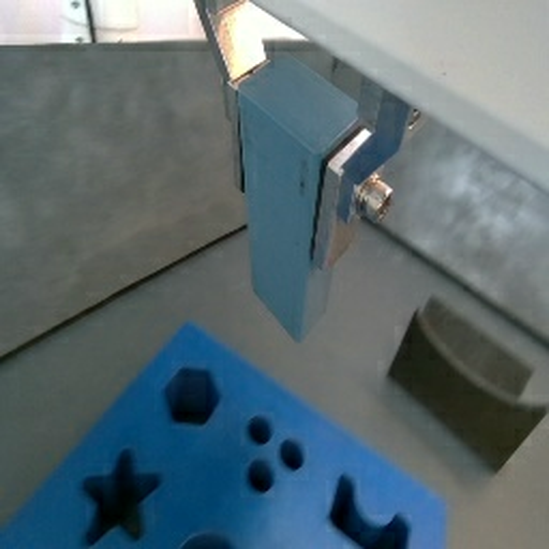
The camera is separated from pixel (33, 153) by 32 cm.
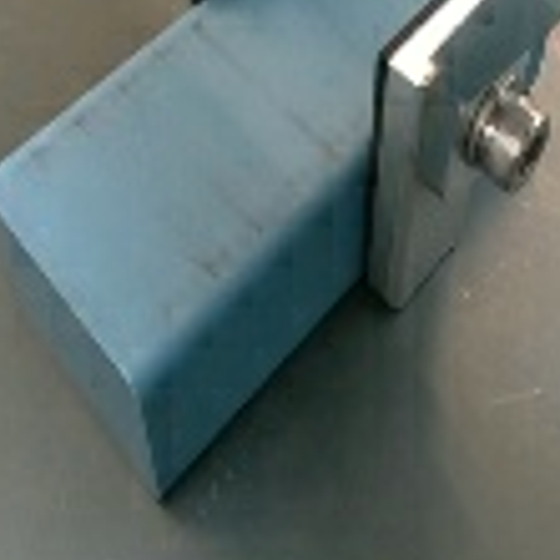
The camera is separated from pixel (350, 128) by 13 cm.
